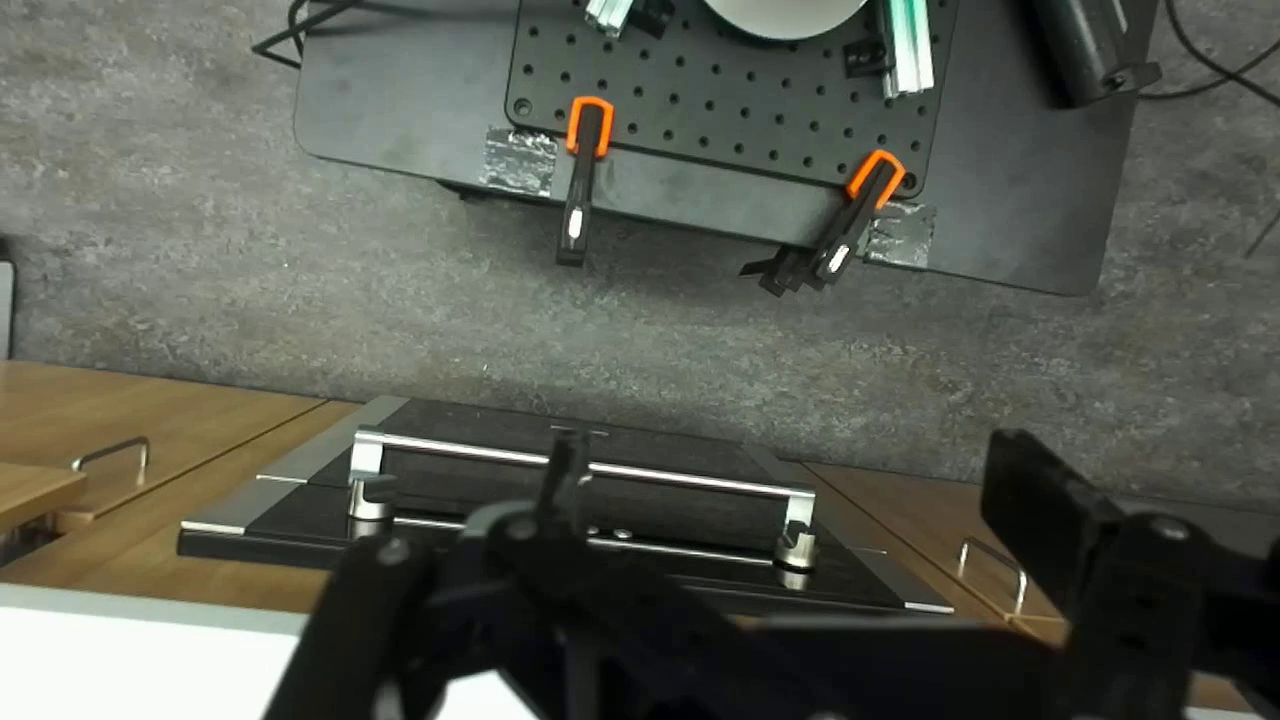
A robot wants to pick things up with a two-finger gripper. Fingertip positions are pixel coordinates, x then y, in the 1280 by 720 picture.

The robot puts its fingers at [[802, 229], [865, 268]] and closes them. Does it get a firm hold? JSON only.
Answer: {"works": true}

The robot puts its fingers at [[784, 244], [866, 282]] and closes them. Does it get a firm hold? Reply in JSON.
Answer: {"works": true}

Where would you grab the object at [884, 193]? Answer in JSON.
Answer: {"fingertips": [[829, 200], [873, 232]]}

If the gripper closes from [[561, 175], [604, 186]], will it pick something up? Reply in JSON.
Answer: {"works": true}

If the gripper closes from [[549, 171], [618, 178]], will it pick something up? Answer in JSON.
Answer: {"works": true}

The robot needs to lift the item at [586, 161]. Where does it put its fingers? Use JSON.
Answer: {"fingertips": [[558, 174], [607, 183]]}

